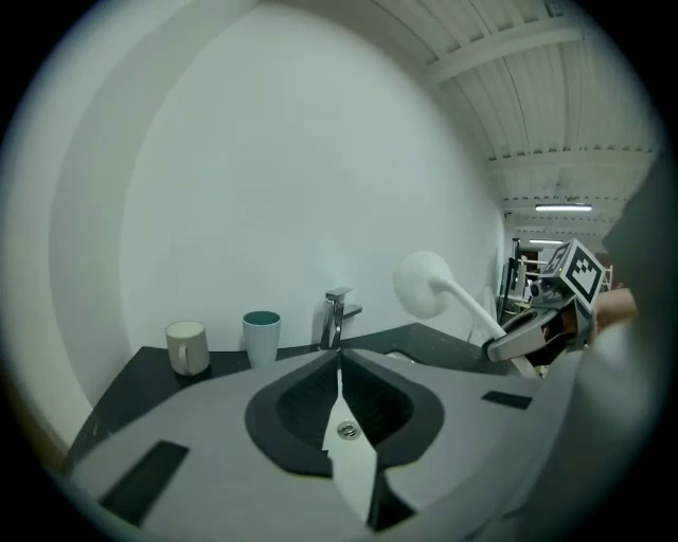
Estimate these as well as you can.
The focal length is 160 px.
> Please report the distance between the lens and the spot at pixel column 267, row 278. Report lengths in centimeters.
About 40.5 cm.
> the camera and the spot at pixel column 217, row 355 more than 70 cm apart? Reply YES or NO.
NO.
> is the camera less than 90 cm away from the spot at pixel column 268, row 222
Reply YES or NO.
YES.
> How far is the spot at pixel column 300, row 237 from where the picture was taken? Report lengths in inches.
About 17.1 in.
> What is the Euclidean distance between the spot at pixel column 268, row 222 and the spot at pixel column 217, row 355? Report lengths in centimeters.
About 38.8 cm.
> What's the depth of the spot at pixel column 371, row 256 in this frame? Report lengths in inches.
About 22.2 in.
